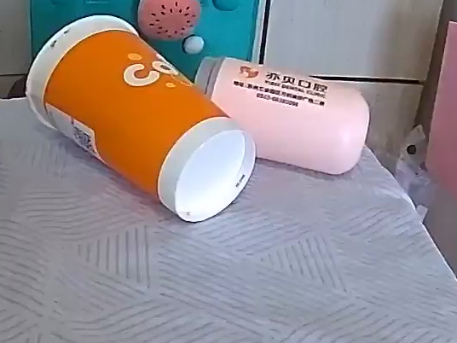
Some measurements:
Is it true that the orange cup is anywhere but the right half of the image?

yes

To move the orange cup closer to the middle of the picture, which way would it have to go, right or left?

right

